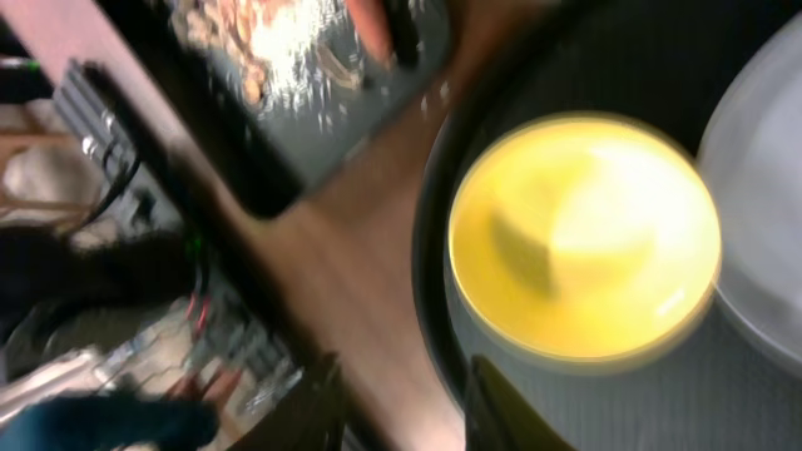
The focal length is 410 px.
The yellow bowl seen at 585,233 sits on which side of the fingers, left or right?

I'd say right.

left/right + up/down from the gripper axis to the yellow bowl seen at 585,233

Shift 107 millimeters right and 30 millimeters down.

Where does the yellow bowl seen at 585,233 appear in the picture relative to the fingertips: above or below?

In the picture, the yellow bowl seen at 585,233 is above the fingertips.

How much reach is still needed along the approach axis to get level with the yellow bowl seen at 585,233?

The yellow bowl seen at 585,233: 138 millimeters.

